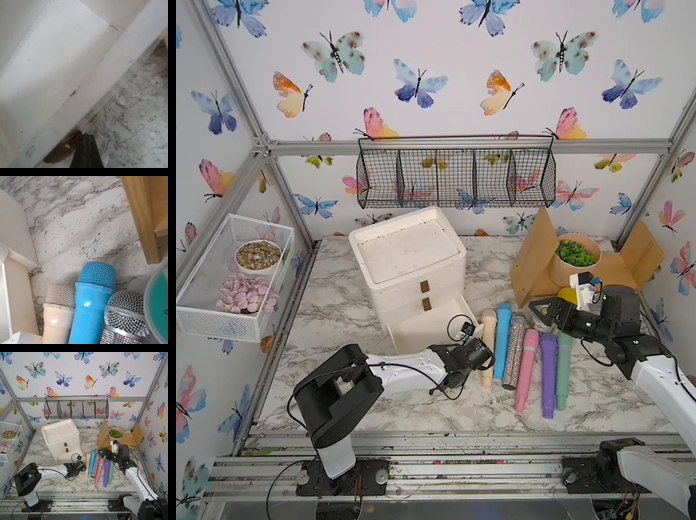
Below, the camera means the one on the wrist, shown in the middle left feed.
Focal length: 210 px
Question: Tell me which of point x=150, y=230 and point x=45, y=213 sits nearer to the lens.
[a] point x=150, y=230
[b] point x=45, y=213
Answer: a

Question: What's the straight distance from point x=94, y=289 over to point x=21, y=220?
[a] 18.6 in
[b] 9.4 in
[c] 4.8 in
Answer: b

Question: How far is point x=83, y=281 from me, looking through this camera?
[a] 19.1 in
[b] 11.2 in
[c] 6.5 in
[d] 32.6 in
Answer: b

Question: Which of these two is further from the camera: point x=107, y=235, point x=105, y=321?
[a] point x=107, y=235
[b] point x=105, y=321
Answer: a

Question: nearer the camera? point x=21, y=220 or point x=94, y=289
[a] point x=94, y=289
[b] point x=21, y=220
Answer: a

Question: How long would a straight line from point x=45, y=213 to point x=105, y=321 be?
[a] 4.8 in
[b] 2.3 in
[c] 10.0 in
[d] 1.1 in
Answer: c

